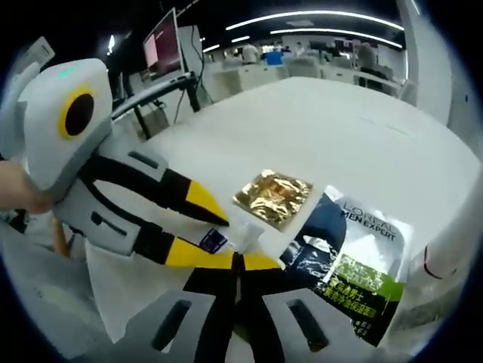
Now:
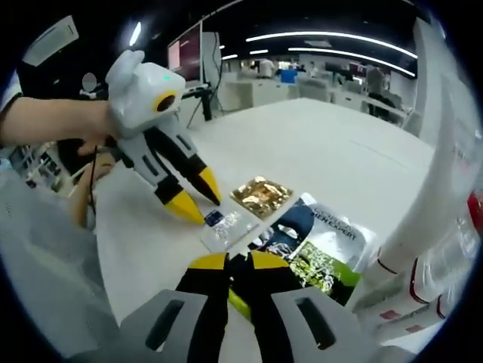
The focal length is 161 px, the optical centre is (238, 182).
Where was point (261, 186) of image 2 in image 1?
[271, 182]
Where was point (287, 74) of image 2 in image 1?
[273, 56]
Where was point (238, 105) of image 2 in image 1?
[227, 94]
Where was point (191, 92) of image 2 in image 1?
[172, 84]
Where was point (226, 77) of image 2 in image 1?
[210, 68]
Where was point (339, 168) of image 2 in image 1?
[357, 148]
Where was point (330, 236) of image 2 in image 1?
[369, 241]
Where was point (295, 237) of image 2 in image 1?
[327, 250]
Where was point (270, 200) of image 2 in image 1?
[286, 200]
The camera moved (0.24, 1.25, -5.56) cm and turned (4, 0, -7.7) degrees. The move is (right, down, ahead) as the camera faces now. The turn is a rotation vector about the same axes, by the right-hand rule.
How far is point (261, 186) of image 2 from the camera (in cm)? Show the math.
Same point in image 1: (271, 182)
Lens distortion: small
Without the rotation = (271, 182) rotated by (-4, 0, 7.7) degrees = (270, 198)
Disparity in y = 198 − 186 = 12 px
Pixels from centre = 198 − 182 = 16 px
Depth = (focal length × move down − pixels from centre × move ahead) / disparity = (161 × 1.25 − 16 × (-5.56)) / 12 = (201.25 − (-88.96)) / 12 = 290.21 / 12 = 24.2 cm
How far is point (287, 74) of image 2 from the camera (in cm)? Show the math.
Same point in image 1: (273, 56)
Lens distortion: too large to triangulate
Estimated depth ≈ 212.5 cm
